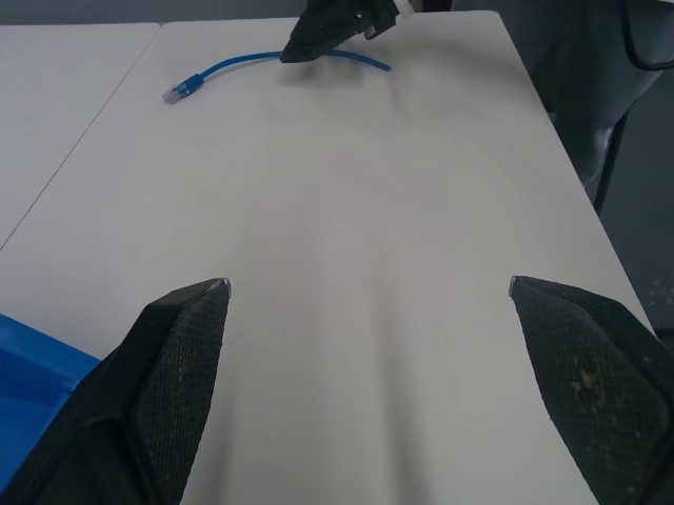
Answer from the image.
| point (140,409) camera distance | 5.8cm |
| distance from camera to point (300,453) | 19.9cm |
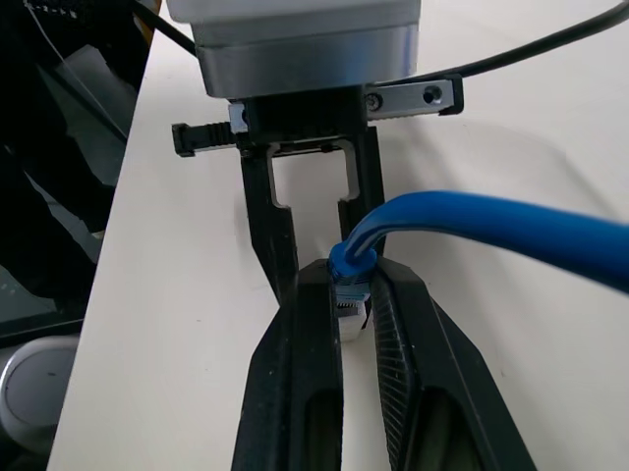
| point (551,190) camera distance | 20.1cm |
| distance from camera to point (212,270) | 19.1cm |
